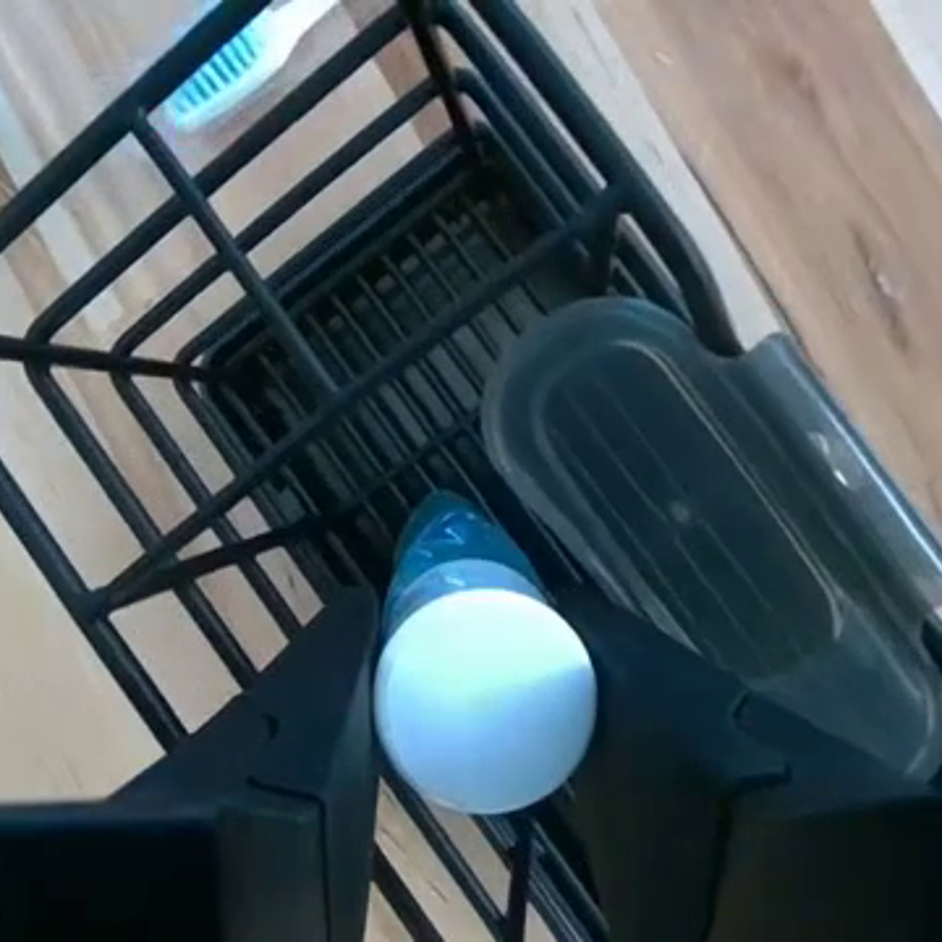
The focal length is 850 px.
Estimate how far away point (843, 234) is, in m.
0.148
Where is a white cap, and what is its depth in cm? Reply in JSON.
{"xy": [488, 671], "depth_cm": 8.0}
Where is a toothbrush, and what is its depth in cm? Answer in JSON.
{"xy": [249, 61], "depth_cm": 15.8}
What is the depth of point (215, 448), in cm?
16.4
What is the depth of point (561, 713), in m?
0.080
